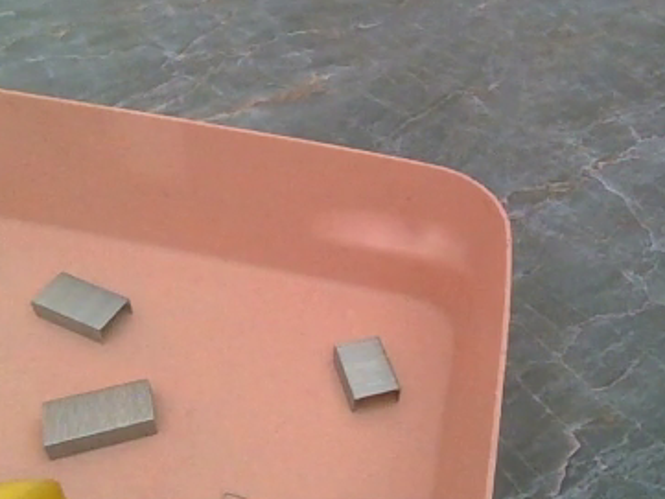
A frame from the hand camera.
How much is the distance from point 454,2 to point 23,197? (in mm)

224

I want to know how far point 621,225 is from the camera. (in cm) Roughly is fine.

24

